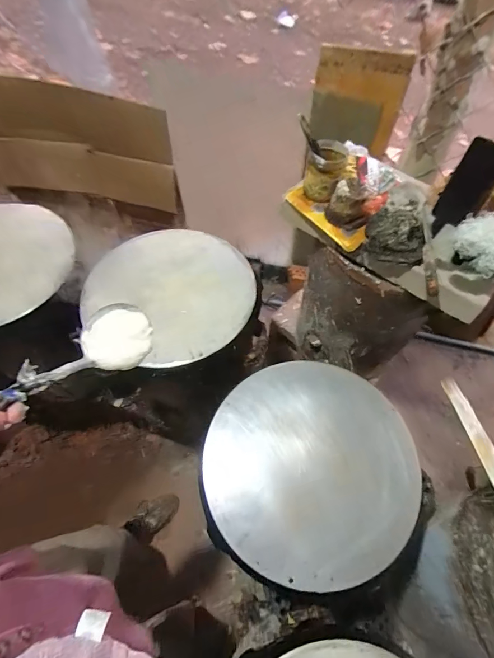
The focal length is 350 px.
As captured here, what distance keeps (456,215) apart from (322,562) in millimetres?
726

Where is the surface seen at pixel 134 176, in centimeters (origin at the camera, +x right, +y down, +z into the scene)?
(-47.3, -64.5, 153.3)

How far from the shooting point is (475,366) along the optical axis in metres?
1.568

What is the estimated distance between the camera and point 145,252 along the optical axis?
2.858 feet

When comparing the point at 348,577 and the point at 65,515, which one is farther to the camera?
the point at 65,515

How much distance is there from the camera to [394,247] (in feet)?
2.216

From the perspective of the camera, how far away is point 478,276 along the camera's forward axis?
669 millimetres

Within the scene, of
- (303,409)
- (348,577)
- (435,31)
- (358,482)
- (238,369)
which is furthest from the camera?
(435,31)

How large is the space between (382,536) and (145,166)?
151.7cm

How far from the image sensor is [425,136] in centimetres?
128.8

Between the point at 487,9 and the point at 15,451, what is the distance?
210.3 centimetres

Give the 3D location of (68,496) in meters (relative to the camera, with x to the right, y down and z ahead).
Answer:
(-0.660, 0.626, 1.324)

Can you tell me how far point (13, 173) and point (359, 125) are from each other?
1.479 meters

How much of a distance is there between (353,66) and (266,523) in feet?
4.302

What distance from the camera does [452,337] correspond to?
5.388 ft

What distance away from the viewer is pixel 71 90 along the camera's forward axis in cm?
140.7

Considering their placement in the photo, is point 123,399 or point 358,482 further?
point 123,399

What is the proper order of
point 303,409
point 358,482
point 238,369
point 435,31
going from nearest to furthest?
1. point 358,482
2. point 303,409
3. point 238,369
4. point 435,31

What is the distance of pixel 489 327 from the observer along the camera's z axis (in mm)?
1603

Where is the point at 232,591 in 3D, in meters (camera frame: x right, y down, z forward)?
(-0.045, 0.864, 1.124)

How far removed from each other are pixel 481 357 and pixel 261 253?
3.914ft

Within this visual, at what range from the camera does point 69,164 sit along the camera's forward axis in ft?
5.103

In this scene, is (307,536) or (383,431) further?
(383,431)
